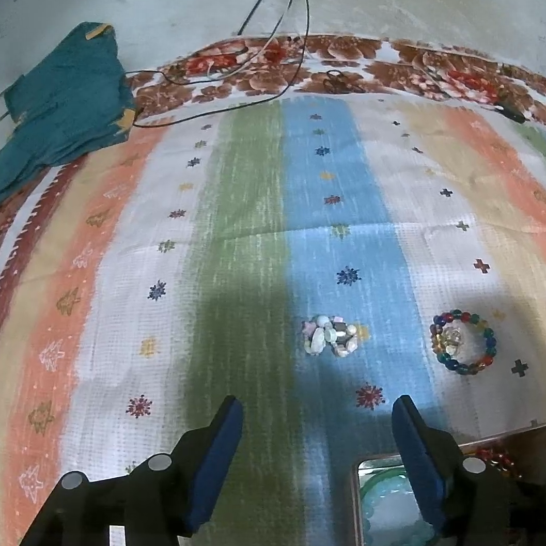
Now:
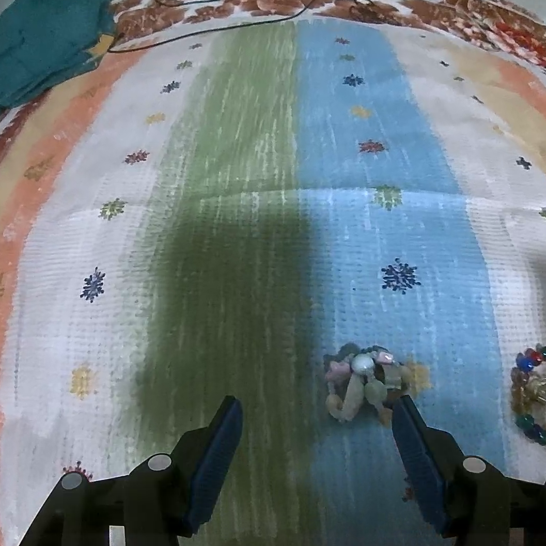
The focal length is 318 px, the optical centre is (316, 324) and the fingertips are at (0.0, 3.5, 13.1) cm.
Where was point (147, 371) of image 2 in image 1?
[196, 336]
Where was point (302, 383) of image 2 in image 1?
[288, 337]
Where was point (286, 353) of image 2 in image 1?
[279, 321]
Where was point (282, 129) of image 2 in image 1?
[274, 194]
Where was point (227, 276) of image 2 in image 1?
[243, 283]
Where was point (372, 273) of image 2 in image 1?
[331, 276]
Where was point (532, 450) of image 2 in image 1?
[455, 379]
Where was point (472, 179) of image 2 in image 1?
[402, 211]
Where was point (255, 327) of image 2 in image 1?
[261, 310]
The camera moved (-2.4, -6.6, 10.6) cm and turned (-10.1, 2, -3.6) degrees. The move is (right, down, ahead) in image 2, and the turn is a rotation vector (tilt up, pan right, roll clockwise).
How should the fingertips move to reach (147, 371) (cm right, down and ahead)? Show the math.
Same point in image 1: (196, 336)
Lens distortion: significant, but it mostly cancels in the depth
With the camera's turn undone = (196, 336) rotated by (10.1, -2, 3.6) degrees = (183, 271)
Shift in y = 271 - 371 = -100 px
Pixels from centre = 271 - 324 = -53 px
Depth = (focal length × move down - pixels from centre × move ahead) / shift = (318 × (-6.6) - (-53) × 10.6) / (-100) = (-2098.8 - (-561.8)) / (-100) = -1537 / (-100) = 15.4 cm
Right of the camera ≈ -9.2 cm
Down from the camera ≈ 2.5 cm
From the fingertips = (right, down, depth) - fingertips = (-9.2, 2.5, 15.4) - (0.0, 3.5, 13.1) = (-9.2, -1.0, 2.3) cm
Between the fingers? no
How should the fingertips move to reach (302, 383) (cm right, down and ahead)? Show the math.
Same point in image 1: (288, 337)
Lens distortion: small
With the camera's turn undone = (288, 337) rotated by (10.1, -2, 3.6) degrees = (277, 278)
Shift in y = 278 - 383 = -105 px
Pixels from centre = 278 - 324 = -46 px
Depth = (focal length × move down - pixels from centre × move ahead) / shift = (318 × (-6.6) - (-46) × 10.6) / (-105) = (-2098.8 - (-487.6)) / (-105) = -1611.2 / (-105) = 15.3 cm
Right of the camera = (x - centre x) × depth / focal length = (302 - 316) × 15.3 / 318 = -0.7 cm
Down from the camera = (y - centre y) × depth / focal length = (383 - 324) × 15.3 / 318 = 2.8 cm
From the fingertips = (right, down, depth) - fingertips = (-0.7, 2.8, 15.3) - (0.0, 3.5, 13.1) = (-0.7, -0.7, 2.2) cm
Between the fingers? no
